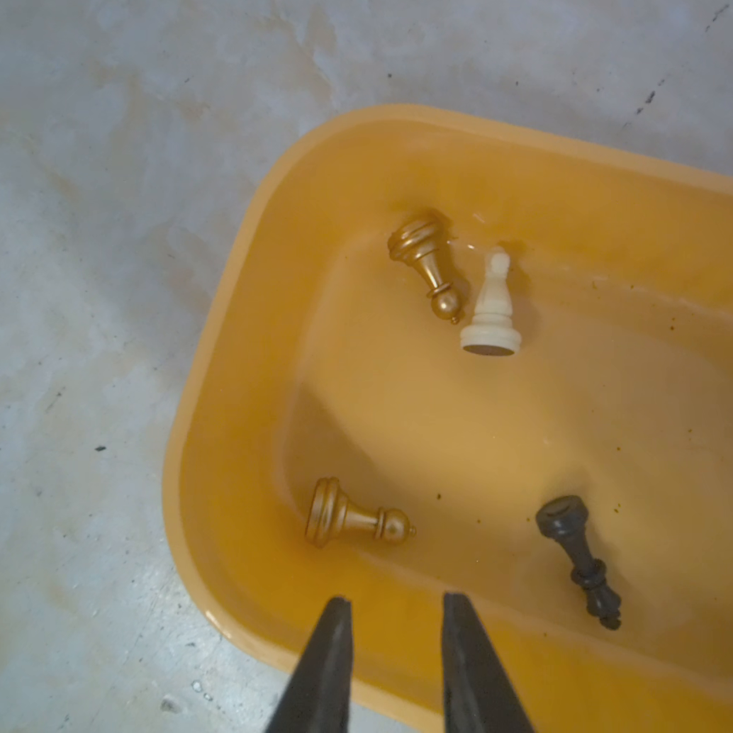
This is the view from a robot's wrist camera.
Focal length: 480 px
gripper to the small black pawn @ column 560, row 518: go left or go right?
Right.
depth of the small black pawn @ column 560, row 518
About 183 millimetres.
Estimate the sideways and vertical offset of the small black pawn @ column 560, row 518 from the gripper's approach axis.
Right by 61 millimetres and down by 56 millimetres.
